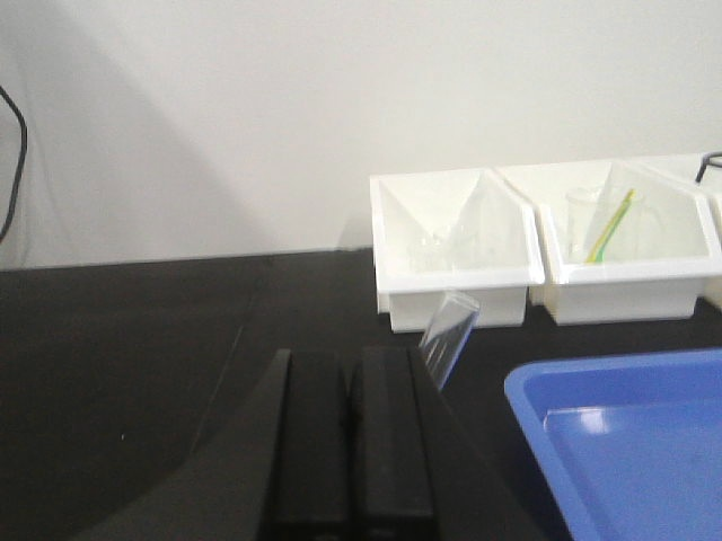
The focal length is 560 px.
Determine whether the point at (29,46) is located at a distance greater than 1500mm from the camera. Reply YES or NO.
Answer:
NO
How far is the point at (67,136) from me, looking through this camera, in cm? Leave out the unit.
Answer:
76.8
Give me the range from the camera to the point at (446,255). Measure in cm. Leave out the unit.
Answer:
67.4
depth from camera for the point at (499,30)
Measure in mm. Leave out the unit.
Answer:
700
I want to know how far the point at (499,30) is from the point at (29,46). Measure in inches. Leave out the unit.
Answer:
24.0
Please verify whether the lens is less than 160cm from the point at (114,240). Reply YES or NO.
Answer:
YES
